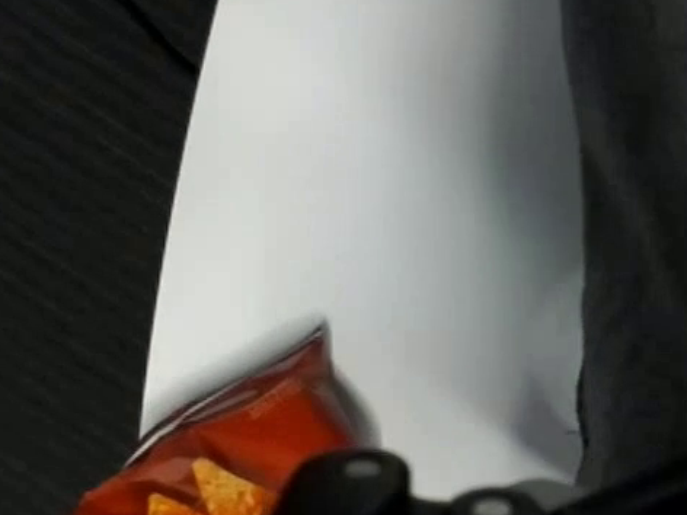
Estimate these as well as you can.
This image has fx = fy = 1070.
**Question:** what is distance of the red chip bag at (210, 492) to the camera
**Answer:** roughly 33.6 cm

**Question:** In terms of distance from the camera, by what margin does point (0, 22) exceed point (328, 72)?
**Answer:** roughly 96.5 cm

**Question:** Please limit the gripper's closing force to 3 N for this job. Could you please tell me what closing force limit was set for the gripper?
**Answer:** The limit is 3 N.

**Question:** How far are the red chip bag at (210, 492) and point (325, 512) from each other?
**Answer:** roughly 22.3 cm

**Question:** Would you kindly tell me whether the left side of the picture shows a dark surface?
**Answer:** Yes, it does.

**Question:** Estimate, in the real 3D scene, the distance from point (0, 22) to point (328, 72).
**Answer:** roughly 105.2 cm

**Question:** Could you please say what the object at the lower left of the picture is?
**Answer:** It is a red bag of chips.

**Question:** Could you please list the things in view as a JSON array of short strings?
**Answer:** ["red chip bag", "white sheet-like surface", "dark wood-grain surface", "dark grey fabric-like material", "black gripper parts"]

